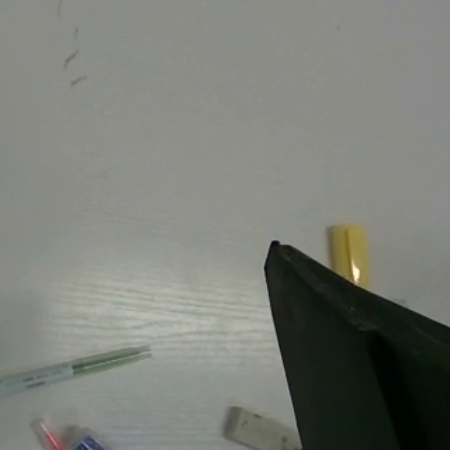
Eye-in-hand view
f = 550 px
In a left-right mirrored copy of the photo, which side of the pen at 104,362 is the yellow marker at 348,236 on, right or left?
Left
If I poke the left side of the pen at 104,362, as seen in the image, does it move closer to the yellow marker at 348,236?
Yes
